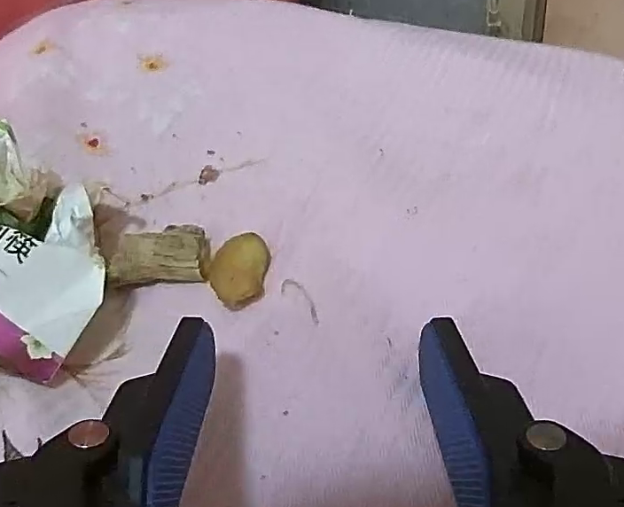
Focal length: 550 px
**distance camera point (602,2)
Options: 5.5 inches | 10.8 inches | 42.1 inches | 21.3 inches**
42.1 inches

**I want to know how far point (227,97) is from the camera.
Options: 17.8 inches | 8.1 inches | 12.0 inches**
8.1 inches

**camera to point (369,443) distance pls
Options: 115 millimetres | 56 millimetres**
115 millimetres

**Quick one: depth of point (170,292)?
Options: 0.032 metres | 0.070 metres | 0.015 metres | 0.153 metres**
0.153 metres

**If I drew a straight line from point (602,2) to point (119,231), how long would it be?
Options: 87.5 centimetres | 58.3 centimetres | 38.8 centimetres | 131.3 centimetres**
131.3 centimetres

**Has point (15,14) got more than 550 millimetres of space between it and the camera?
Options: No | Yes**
No

